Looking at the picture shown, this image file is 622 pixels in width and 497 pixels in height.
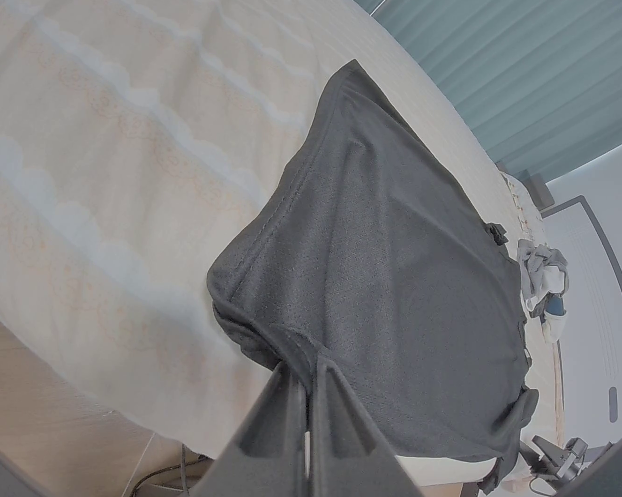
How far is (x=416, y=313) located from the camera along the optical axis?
18.6cm

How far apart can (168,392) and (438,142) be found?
54.0cm

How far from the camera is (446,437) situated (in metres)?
0.158

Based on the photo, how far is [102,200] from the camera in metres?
0.083

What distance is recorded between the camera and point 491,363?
247 millimetres

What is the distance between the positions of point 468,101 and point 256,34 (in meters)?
1.619

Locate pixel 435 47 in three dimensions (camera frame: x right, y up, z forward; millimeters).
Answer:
(734, 1162, 1058)

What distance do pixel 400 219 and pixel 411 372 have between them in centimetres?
12.7

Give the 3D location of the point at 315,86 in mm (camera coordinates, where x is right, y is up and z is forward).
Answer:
(5, 160, 212)

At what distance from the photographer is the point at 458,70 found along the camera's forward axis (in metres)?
1.101

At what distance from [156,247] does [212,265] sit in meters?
0.026

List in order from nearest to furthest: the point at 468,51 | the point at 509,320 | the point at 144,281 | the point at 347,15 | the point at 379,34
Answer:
the point at 144,281 < the point at 509,320 < the point at 347,15 < the point at 379,34 < the point at 468,51

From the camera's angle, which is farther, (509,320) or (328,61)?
(509,320)

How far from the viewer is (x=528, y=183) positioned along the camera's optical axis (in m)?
1.404

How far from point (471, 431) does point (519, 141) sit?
1847 mm

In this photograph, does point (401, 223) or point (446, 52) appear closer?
point (401, 223)

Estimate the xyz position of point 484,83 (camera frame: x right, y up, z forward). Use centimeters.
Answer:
(105.8, 98.4, 108.6)

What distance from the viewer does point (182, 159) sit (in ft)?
0.370

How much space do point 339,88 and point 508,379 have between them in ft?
1.475

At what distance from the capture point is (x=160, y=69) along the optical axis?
11.5cm

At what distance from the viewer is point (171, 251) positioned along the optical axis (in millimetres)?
98

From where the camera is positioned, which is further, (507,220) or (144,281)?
(507,220)

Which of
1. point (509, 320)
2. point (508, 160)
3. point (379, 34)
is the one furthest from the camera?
point (508, 160)
